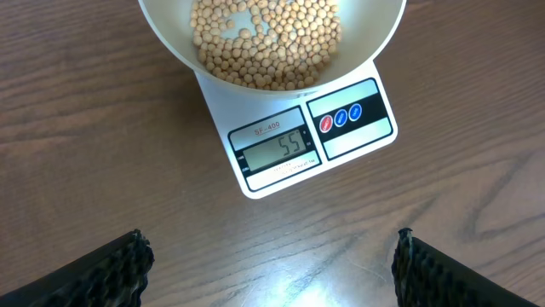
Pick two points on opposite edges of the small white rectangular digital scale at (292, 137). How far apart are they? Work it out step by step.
True size ≈ 15.3 cm
Edges: (221, 138), (379, 76)
Size in pixels = √((379 − 221)² + (138 − 76)²) = 170 px
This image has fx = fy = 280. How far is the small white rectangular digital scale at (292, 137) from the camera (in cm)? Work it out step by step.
Distance = focal length × true size ÷ size in pixels = 280 × 15.3 ÷ 170 = 25.2 cm
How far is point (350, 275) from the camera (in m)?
0.257
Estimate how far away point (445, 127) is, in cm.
27.7
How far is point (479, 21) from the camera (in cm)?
29.0
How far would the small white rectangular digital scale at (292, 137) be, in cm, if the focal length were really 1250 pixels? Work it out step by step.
Distance = focal length × true size ÷ size in pixels = 1250 × 15.3 ÷ 170 = 112.5 cm
